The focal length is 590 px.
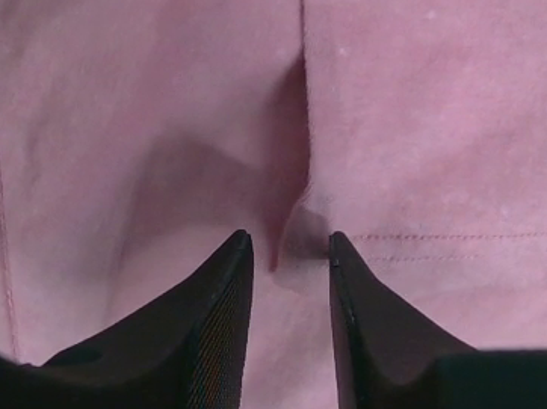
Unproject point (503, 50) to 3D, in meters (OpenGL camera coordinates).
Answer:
(0.061, 0.040, -0.149)

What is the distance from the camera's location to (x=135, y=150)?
0.150m

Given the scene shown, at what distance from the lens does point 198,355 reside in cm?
8.6

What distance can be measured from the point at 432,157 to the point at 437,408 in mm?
127

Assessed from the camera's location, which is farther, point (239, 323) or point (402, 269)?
point (402, 269)

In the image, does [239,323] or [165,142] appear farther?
[165,142]

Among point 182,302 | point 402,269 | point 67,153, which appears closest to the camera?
point 182,302

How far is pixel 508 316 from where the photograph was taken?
0.188 metres

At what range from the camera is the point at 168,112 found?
14.7cm

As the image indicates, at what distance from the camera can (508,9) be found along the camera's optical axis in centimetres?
14.5

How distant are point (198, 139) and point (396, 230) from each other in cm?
5.9

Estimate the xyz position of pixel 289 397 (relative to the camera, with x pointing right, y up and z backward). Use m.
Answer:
(0.005, -0.059, -0.185)

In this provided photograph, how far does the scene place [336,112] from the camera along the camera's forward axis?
0.149 m

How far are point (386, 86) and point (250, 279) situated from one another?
0.059m

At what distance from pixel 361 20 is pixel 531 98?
0.053 metres

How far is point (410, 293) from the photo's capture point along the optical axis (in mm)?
178

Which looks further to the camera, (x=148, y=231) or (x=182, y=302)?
(x=148, y=231)

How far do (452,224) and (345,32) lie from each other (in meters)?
0.062

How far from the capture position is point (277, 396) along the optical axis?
0.606 ft

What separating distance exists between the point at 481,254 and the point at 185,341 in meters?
0.114

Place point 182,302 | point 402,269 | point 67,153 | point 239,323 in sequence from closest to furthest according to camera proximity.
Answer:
point 182,302 → point 239,323 → point 67,153 → point 402,269

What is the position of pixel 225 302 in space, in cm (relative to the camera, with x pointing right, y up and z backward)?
(-0.8, -1.7, -10.7)

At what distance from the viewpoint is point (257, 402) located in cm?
18.5
